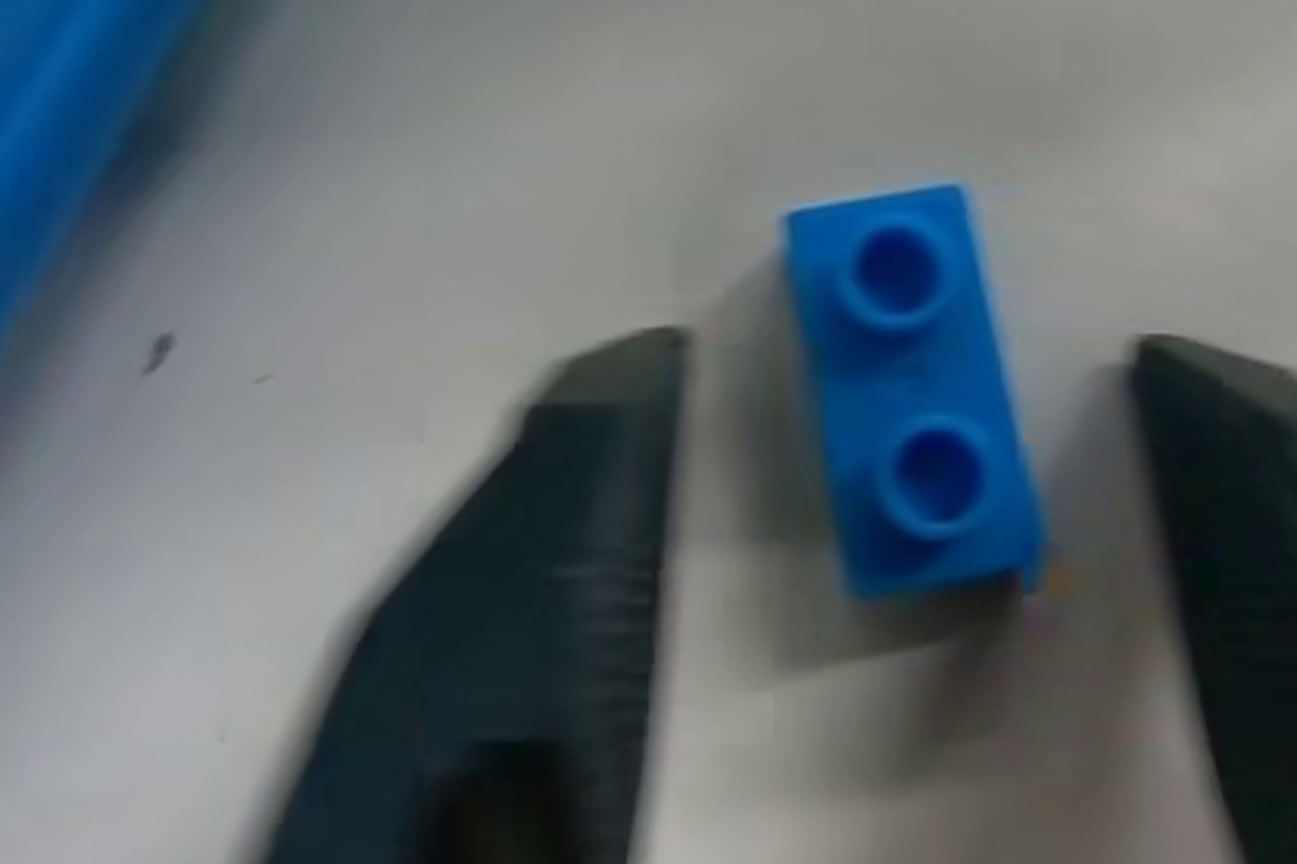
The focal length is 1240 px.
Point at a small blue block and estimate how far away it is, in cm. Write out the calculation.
Location: (908, 391)
Edge pixels: (874, 197), (950, 589)
Apparent size = sqrt((950 - 874)^2 + (589 - 197)^2) = 399 px
True size ≈ 3.2 cm
Depth = focal length * true size / apparent size = 1240 * 3.2 / 399 = 9.9 cm
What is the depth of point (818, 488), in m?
0.10
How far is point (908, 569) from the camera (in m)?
0.10
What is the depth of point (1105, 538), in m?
0.10
